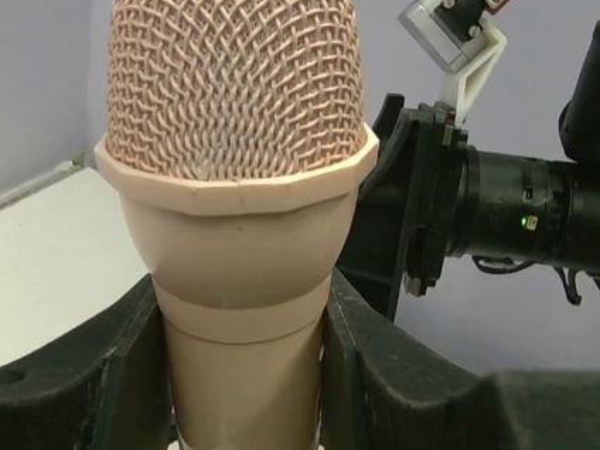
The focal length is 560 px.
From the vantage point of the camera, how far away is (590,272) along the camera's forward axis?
29.3 cm

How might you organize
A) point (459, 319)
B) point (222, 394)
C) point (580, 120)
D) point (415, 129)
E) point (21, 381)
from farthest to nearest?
point (459, 319) → point (580, 120) → point (415, 129) → point (222, 394) → point (21, 381)

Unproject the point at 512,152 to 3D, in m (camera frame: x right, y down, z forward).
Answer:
(0.217, -0.075, 0.574)

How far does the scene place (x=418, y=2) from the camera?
275 mm

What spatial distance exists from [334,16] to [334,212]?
0.105ft

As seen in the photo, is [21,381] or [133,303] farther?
[133,303]

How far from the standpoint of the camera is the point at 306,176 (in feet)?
0.283

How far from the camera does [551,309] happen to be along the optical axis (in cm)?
63.5

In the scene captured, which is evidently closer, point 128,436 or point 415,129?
point 128,436

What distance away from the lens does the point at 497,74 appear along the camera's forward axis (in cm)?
54.8

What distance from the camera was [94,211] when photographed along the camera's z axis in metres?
0.710

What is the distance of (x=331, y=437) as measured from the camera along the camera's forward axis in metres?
0.109

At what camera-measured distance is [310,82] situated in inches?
3.36

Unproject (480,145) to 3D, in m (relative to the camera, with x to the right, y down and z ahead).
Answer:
(0.188, -0.084, 0.584)

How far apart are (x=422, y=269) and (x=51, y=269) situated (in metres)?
0.476

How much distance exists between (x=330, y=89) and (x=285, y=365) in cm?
5.4

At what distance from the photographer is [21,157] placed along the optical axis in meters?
0.704

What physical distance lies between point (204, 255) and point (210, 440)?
49 mm

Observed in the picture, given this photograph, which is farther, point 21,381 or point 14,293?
point 14,293

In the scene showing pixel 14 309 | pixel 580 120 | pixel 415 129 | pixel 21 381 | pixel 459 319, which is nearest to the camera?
pixel 21 381

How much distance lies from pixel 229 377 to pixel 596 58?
0.240 meters

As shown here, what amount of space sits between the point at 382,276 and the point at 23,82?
57.1 centimetres

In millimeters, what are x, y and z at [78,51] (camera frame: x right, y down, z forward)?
(-292, -228, 707)
